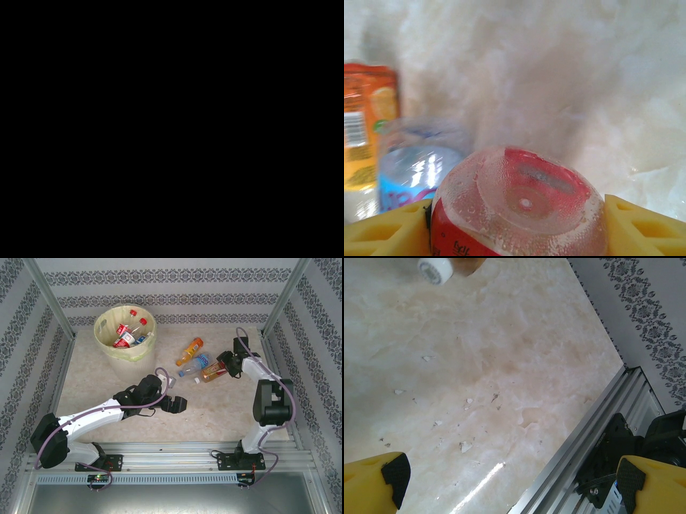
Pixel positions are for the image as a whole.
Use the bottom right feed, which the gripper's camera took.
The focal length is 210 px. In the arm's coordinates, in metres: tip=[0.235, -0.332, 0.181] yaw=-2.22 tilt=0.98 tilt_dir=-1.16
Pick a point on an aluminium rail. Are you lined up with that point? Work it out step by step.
Aluminium rail: pixel (587, 442)
Going straight down, the gripper lands at: (420, 464)
Gap right in the image ≈ 0.282 m
Gap up in the image ≈ 0.041 m
Image right, in the arm's axes = (cos(yaw), sin(yaw)) = (cos(-2.22), sin(-2.22)) = (-0.605, -0.797)
Image up, in the arm's axes = (-sin(yaw), cos(yaw)) = (0.797, -0.605)
Move = gap right × image right + gap up × image up = 0.282 × (-0.605, -0.797) + 0.041 × (0.797, -0.605) = (-0.138, -0.250) m
Goal = tip + move = (0.235, -0.332) + (-0.138, -0.250) = (0.097, -0.582) m
Length of the move = √((-0.138)² + (-0.250)²) = 0.286 m
Lined up (within 0.02 m)? 0.286 ≥ 0.02, so no
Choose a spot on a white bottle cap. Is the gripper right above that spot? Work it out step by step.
White bottle cap: pixel (433, 270)
Going straight down, the gripper lands at: (420, 464)
Gap right in the image ≈ -0.032 m (measured in the arm's xy plane; from this camera angle, the point appears right of the landing spot)
Gap up in the image ≈ 0.186 m
Image right, in the arm's axes = (cos(yaw), sin(yaw)) = (cos(-2.22), sin(-2.22)) = (-0.605, -0.797)
Image up, in the arm's axes = (-sin(yaw), cos(yaw)) = (0.797, -0.605)
Move = gap right × image right + gap up × image up = -0.032 × (-0.605, -0.797) + 0.186 × (0.797, -0.605) = (0.168, -0.087) m
Goal = tip + move = (0.235, -0.332) + (0.168, -0.087) = (0.403, -0.419) m
Length of the move = √(0.168² + (-0.087)²) = 0.189 m
Lined up (within 0.02 m)? 0.189 ≥ 0.02, so no
